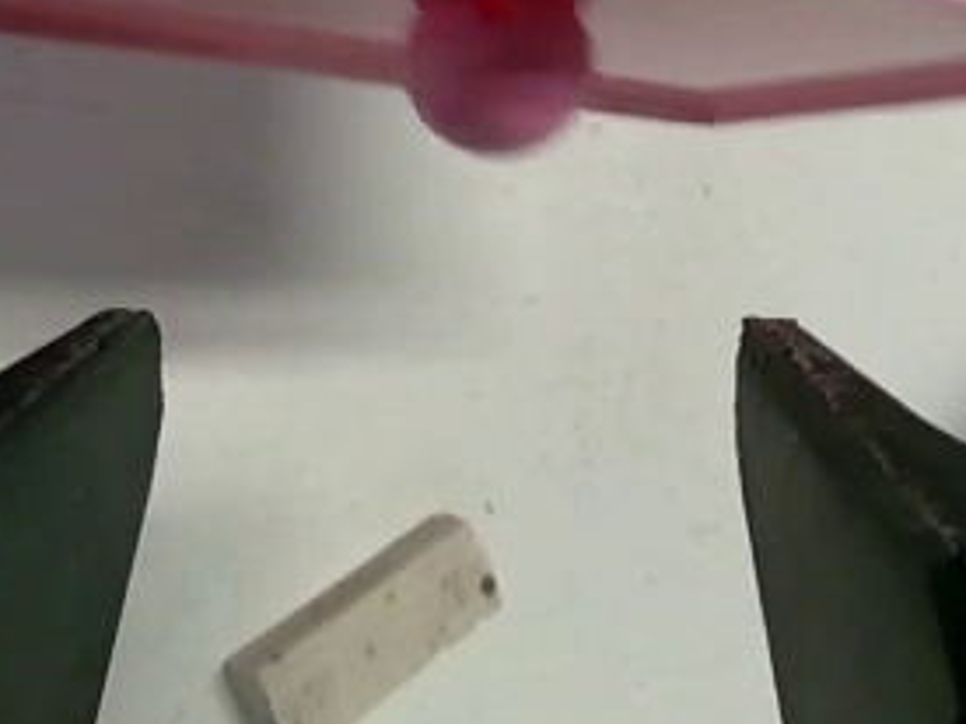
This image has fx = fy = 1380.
Measure the width of the grey-white eraser from the image. A rough figure will do. Don't use digits.
Two centimetres
Give an estimate of the overall length of the grey-white eraser. A rough figure will do. Don't use digits.
Five centimetres
Along the viewing direction, how far away is the grey-white eraser? A rough figure will do. Don't use digits.
Twenty-five centimetres
What is the distance between the camera and the round pink knob? A rough figure will do. Don't use digits.
Thirteen centimetres
